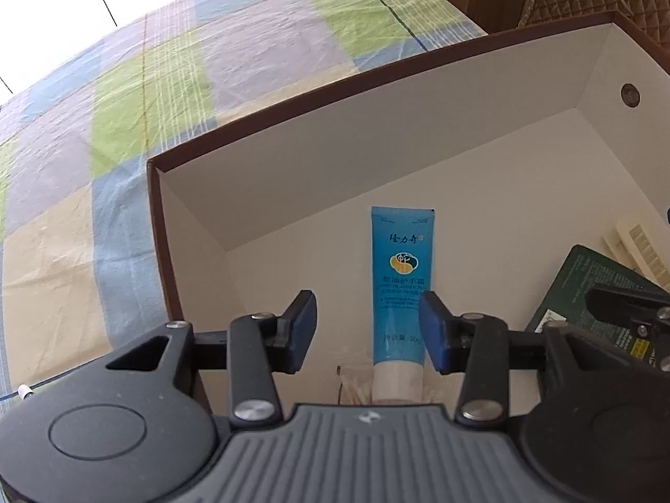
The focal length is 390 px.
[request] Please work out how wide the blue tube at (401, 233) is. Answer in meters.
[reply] 0.037 meters.
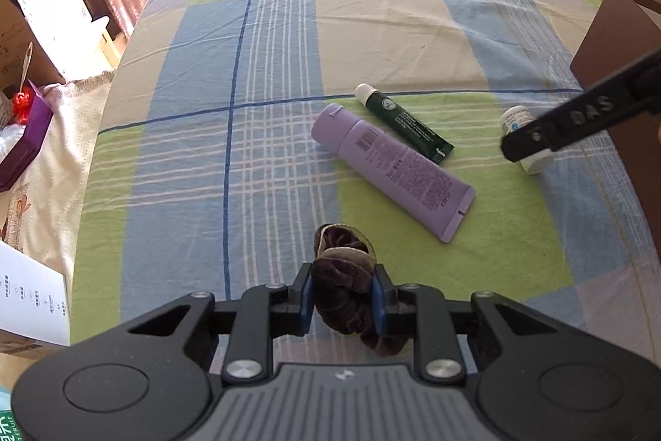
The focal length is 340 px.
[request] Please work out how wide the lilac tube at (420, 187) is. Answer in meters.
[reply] 0.033 meters.
